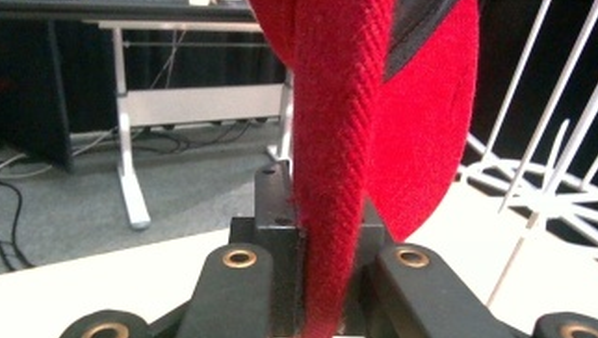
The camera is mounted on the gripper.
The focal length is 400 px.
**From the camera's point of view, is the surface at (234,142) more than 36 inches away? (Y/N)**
Y.

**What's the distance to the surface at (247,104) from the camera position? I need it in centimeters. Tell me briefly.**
The range from the camera to the surface at (247,104) is 178.8 centimeters.

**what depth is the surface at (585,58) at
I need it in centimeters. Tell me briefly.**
From where the picture was taken, the surface at (585,58) is about 128.3 centimeters away.

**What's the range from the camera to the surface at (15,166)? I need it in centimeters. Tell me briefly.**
Seen from the camera, the surface at (15,166) lies at a depth of 163.9 centimeters.

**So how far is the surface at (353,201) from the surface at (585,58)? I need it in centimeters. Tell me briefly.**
The 3D distance between the surface at (353,201) and the surface at (585,58) comes to 150.8 centimeters.

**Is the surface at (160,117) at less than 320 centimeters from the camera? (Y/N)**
Y.

